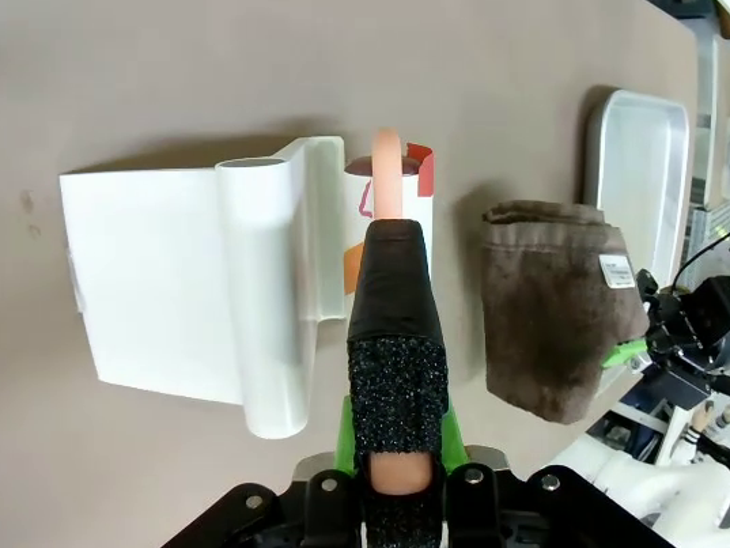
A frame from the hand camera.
[request] Given the surface at (280, 482) and the surface at (415, 148), return the one closer to the camera. Tell me briefly.
[reply] Closer: the surface at (415, 148)
[request] Which is further into the scene, the surface at (400, 514) or the surface at (184, 112)? Answer in a sentence.
[reply] I'd go with the surface at (184, 112).
[request] Can you tell how far the surface at (457, 31) is from the camera in millimetres? Tell me briefly.
[reply] 303 millimeters or so.
[request] Which lies at a shorter distance from the camera: the surface at (318, 38) or the surface at (533, 337)? Tell me briefly.
[reply] the surface at (318, 38)
[request] What's the straight distance from the surface at (280, 482) over to the surface at (415, 148) in millimetres? Answer in a sentence.
[reply] I get 235 millimeters.
